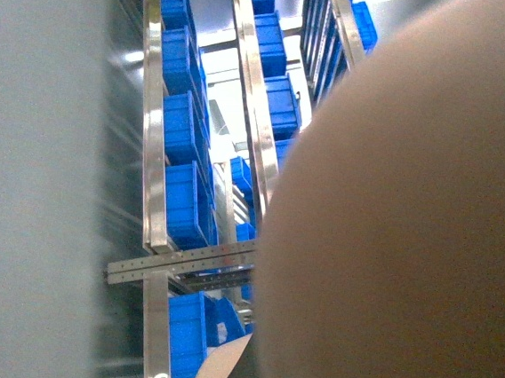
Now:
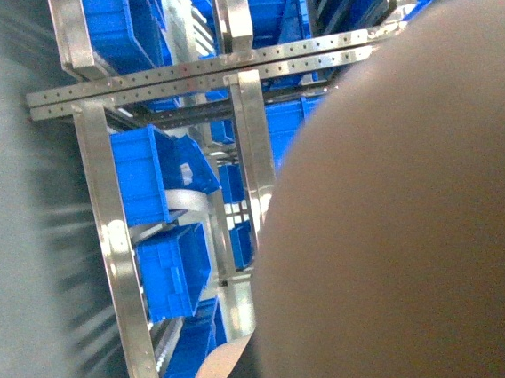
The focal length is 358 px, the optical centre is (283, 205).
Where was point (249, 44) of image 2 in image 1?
hidden
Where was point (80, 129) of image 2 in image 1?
[146, 293]
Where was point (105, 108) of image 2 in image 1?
[168, 276]
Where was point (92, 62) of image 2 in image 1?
[165, 242]
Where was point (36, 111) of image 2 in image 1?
[113, 276]
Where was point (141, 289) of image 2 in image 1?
out of view
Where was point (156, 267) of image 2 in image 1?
out of view
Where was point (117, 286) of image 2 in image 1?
out of view
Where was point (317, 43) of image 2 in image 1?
hidden
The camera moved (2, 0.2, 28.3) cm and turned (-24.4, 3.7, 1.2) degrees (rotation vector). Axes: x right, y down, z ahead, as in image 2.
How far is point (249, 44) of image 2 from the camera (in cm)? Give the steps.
Match in image 1: hidden, so can't triangulate
Depth ≈ 125.9 cm
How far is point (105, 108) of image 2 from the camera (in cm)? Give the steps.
Match in image 1: (168, 276)
Lens distortion: small
Without the rotation = (168, 276) rotated by (24.4, -3.7, -1.2) degrees = (141, 124)
Shift in x = 141 - 105 = 36 px
Pixels from centre = 141 - 283 = -142 px
Depth = (focal length · move right - pixels from centre · move ahead) / shift = (358 · 2 - (-142) · 28.3) / 36 = (716 - (-4018.6)) / 36 = 4734.6 / 36 = 131.5 cm
